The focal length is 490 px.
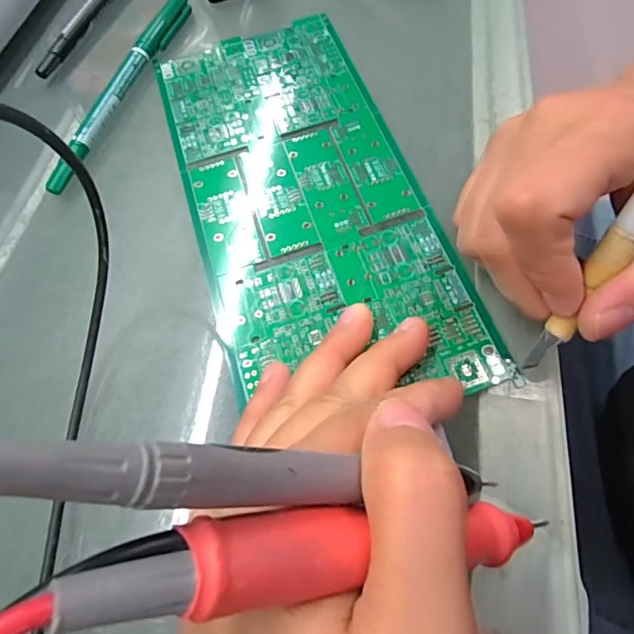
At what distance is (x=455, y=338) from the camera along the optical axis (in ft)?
0.618

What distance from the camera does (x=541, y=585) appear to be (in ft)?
0.554

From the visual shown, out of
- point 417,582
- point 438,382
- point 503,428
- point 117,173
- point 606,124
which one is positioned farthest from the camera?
point 117,173

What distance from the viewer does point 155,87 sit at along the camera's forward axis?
24.8 centimetres

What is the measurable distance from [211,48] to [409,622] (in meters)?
0.267

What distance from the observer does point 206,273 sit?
20.8cm

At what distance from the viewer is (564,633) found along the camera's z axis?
6.54 inches

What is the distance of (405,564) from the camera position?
9.6cm

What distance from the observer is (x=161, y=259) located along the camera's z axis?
211mm

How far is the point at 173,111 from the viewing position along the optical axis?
24.0cm

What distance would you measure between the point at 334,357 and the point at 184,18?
0.223 m

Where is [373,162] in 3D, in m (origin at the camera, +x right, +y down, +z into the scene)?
(0.026, -0.074, 0.219)

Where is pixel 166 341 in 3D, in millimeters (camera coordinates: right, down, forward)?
(-59, 7, 199)

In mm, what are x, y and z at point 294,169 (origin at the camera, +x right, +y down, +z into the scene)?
(-10, -71, 221)

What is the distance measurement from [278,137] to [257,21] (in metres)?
0.092

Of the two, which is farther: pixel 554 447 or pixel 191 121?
pixel 191 121

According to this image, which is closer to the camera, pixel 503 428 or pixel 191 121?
pixel 503 428

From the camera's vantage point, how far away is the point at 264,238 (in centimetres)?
21.0

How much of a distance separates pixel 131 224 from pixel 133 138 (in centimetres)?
5.2

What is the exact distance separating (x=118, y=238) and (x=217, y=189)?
4.8 centimetres

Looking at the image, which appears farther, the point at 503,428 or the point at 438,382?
the point at 503,428

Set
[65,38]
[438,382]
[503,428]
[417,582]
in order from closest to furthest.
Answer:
[417,582] < [438,382] < [503,428] < [65,38]

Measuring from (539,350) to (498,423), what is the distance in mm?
34
